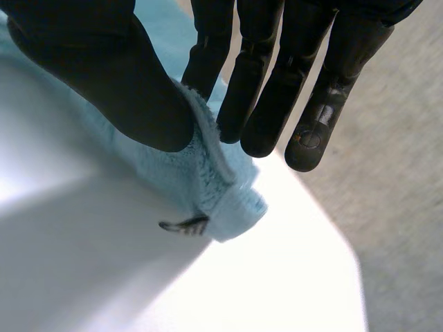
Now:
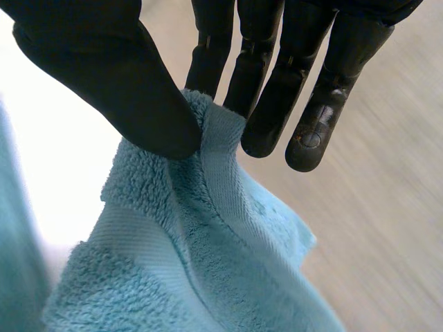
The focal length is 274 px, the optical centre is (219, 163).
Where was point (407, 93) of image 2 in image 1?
out of view
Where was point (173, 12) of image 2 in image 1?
out of view
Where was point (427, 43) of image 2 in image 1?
out of view
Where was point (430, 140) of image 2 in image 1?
out of view
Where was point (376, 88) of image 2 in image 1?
out of view
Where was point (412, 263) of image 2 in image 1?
[398, 77]
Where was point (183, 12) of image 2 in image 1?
out of view
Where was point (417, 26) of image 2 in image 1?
out of view
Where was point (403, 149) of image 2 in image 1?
out of view
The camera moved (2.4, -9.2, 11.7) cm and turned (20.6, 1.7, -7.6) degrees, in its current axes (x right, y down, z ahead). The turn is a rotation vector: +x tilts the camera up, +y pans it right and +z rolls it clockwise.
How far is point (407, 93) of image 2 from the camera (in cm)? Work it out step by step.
Match in image 1: out of view, so can't triangulate
Depth ≈ 49.6 cm
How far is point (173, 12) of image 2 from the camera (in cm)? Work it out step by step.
Match in image 1: out of view, so can't triangulate
Depth ≈ 71.9 cm
